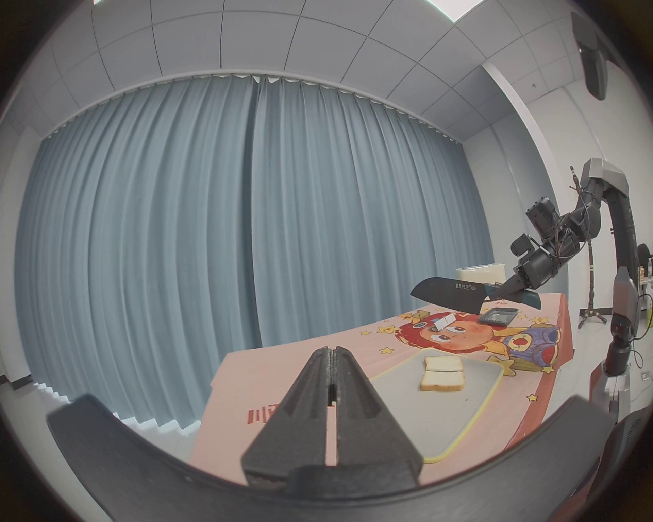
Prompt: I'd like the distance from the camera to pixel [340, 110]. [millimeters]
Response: 1319 mm

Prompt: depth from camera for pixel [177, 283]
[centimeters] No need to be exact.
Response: 80 cm

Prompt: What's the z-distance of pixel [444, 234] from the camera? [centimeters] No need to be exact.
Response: 162 cm

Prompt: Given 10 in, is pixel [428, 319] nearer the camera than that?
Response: No

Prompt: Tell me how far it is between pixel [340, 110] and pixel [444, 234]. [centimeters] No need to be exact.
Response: 159 cm

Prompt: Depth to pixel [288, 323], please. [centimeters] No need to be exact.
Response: 100 cm

